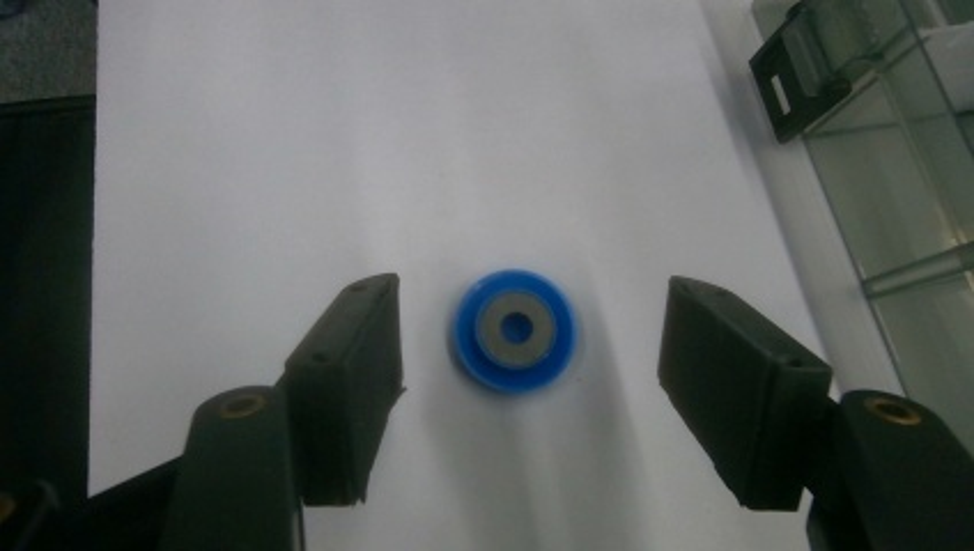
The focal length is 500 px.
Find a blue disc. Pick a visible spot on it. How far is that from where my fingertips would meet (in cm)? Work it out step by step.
Where the fingertips would meet: at (525, 304), depth ≈ 11.2 cm
Blue disc: at (513, 336), depth ≈ 11.9 cm
Ahead = object depth - fingertip depth = 11.9 - 11.2 = 0.7 cm
Right of the fingertips ≈ -0.2 cm
Down from the fingertips ≈ 0.8 cm
Straight-line distance = sqrt(ahead^2 + right^2 + down^2) = sqrt(0.7^2 + (-0.2)^2 + 0.8^2) = 1.1 cm
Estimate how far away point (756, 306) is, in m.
0.13
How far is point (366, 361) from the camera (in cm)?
7.2
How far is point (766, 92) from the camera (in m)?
0.14
